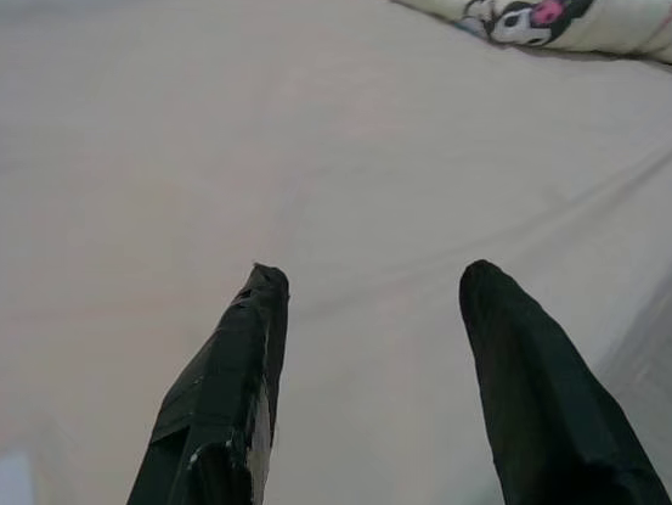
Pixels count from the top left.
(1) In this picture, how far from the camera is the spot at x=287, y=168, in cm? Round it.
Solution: about 48 cm
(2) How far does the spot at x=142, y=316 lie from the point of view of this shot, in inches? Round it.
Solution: about 13 in
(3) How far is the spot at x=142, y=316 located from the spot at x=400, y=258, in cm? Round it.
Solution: about 20 cm
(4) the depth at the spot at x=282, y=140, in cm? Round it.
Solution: about 52 cm
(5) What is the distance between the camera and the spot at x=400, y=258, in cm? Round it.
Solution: about 40 cm
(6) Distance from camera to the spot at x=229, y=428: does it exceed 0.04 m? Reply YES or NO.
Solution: YES
